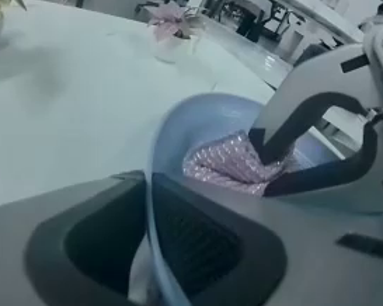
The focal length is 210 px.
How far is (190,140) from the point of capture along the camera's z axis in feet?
0.592

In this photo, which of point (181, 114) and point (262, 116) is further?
point (181, 114)

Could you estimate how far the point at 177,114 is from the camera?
0.162m

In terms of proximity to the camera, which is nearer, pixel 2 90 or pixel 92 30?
pixel 2 90

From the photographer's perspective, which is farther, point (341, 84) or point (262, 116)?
point (262, 116)

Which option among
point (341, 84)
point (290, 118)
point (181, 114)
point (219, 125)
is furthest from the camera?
point (219, 125)

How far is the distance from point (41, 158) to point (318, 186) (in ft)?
0.546

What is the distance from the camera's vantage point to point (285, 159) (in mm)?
161

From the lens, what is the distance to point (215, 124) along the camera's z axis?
209 millimetres

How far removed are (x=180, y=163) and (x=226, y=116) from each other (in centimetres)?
8.1

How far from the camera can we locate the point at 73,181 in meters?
0.116

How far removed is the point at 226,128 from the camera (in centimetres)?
22.0

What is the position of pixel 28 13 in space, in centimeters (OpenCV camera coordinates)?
(-21.6, -17.2, 18.4)

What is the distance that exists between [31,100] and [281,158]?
7.37 inches

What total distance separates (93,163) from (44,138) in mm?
36

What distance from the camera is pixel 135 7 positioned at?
1946mm

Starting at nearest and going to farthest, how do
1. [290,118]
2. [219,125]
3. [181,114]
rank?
[290,118]
[181,114]
[219,125]

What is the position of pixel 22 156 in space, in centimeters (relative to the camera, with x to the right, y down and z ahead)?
(-9.6, 0.9, 10.4)

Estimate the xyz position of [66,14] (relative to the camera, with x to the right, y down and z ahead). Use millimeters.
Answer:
(-187, -199, 232)

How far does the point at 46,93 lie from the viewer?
138mm

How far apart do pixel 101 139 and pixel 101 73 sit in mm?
88

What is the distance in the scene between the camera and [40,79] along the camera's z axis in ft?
0.463

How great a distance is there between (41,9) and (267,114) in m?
0.325
